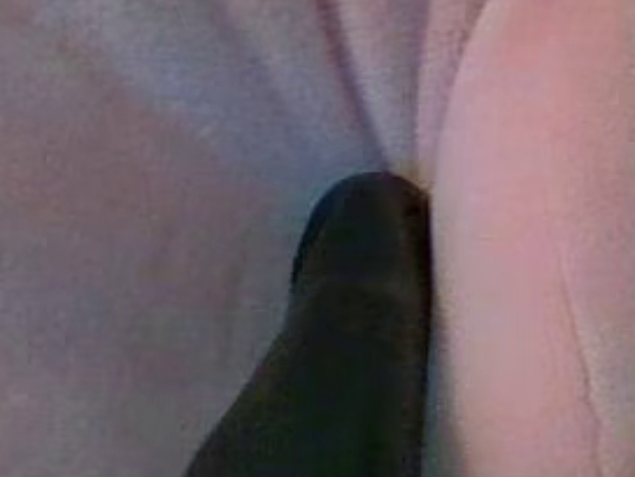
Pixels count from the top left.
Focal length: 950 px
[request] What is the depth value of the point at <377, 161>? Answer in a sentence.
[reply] The estimated depth of the point at <377, 161> from the camera is 9.6 cm.
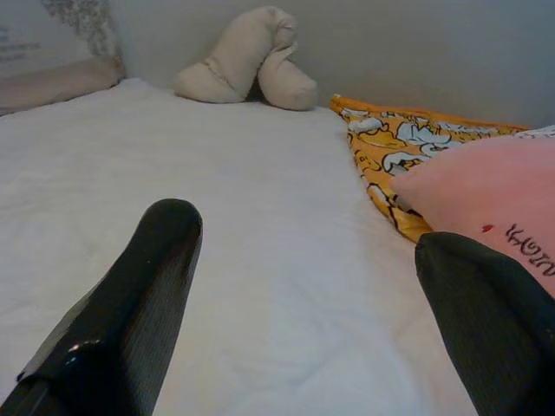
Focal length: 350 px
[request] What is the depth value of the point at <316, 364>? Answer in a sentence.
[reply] The estimated depth of the point at <316, 364> from the camera is 28.9 cm.
